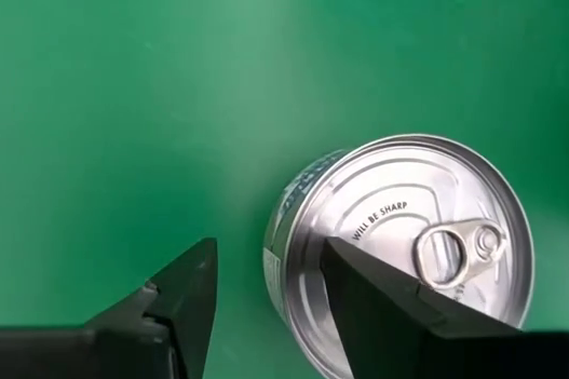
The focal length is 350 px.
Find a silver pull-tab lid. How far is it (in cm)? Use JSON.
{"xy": [478, 233], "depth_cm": 11.3}
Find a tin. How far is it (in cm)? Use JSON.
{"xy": [406, 194], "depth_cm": 11.1}
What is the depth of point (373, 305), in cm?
7.8
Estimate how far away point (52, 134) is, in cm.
12.3
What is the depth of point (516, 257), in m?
0.116
